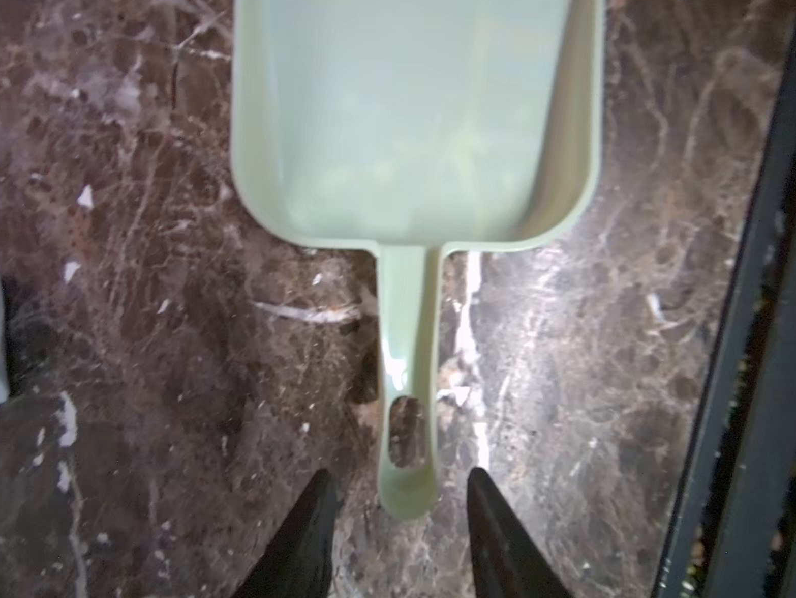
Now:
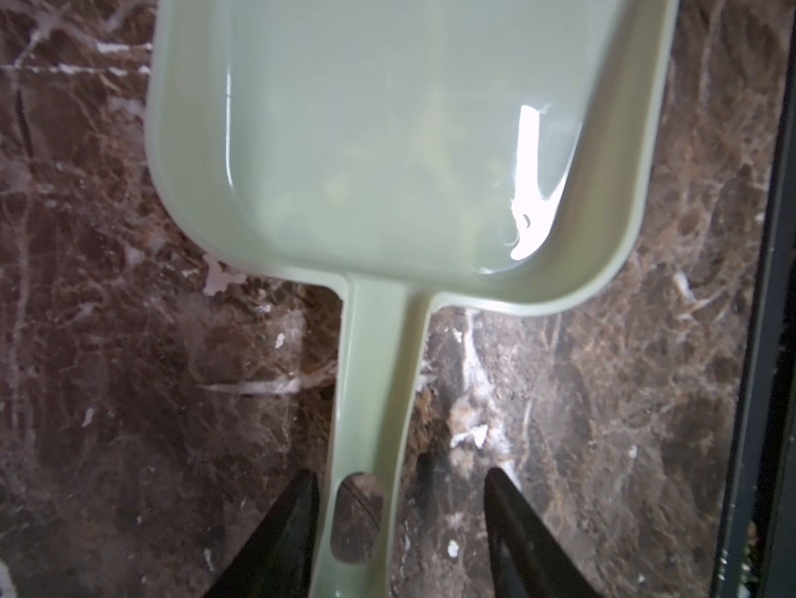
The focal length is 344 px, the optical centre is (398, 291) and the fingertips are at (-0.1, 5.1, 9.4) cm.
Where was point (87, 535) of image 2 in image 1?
[139, 400]
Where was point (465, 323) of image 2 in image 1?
[465, 297]
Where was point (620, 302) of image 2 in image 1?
[598, 308]
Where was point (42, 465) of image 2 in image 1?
[122, 336]
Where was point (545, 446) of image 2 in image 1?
[515, 418]
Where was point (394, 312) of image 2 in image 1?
[417, 274]
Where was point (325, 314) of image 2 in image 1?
[355, 265]
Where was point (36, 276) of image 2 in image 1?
[155, 193]
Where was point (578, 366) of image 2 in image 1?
[554, 355]
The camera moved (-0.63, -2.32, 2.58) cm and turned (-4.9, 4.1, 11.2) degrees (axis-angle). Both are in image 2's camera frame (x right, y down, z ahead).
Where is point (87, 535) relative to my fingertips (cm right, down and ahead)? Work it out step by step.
Match in image 1: (139, 400)
Lens distortion: small
Without the rotation = (139, 400) rotated by (4.9, -4.1, -11.2) degrees = (132, 425)
Disparity in y = 425 − 535 = -110 px
Pixels from centre = 425 − 291 = 134 px
Depth = (focal length × move down − pixels from centre × move ahead) / disparity = (344 × (-2.32) − 134 × 2.58) / (-110) = (-798.08 − 345.72) / (-110) = -1143.8 / (-110) = 10.4 cm
Right of the camera ≈ -9.4 cm
Down from the camera ≈ 6.9 cm
From the fingertips = (right, down, depth) − fingertips = (-9.4, 6.9, 10.4) − (-0.1, 5.1, 9.4) = (-9.3, 1.8, 1.0) cm
Between the fingers? no
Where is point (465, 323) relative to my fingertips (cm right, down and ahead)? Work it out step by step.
Match in image 1: (465, 297)
Lens distortion: small
Without the rotation = (465, 297) rotated by (4.9, -4.1, -11.2) degrees = (437, 257)
Disparity in y = 257 − 323 = -66 px
Pixels from centre = 257 − 291 = -34 px
Depth = (focal length × move down − pixels from centre × move ahead) / disparity = (344 × (-2.32) − (-34) × 2.58) / (-66) = (-798.08 − (-87.72)) / (-66) = -710.36 / (-66) = 10.8 cm
Right of the camera = (x − centre x) × depth / focal length = (465 − 398) × 10.8 / 344 = 2.1 cm
Down from the camera = (y − centre y) × depth / focal length = (323 − 291) × 10.8 / 344 = 1.0 cm
From the fingertips = (right, down, depth) − fingertips = (2.1, 1.0, 10.8) − (-0.1, 5.1, 9.4) = (2.2, -4.1, 1.4) cm
Between the fingers? no
